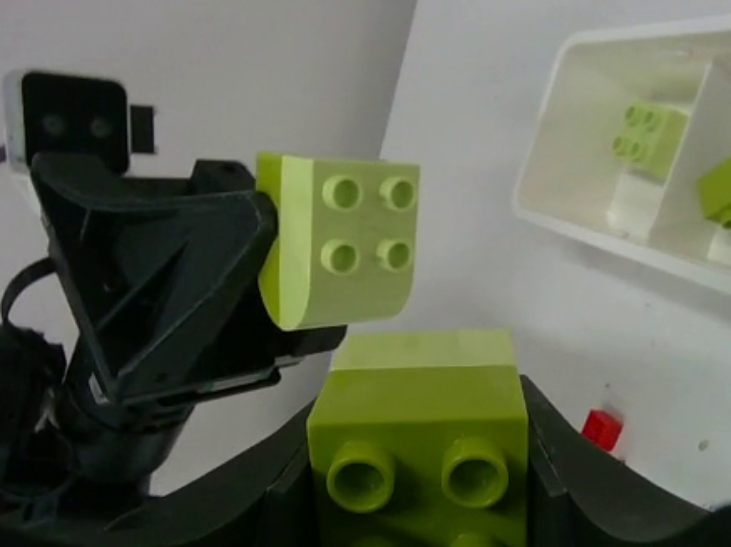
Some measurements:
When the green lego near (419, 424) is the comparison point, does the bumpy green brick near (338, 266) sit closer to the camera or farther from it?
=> farther
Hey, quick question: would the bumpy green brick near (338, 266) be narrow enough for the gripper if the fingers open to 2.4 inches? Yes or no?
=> yes
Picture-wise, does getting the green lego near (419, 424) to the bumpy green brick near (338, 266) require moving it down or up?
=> up
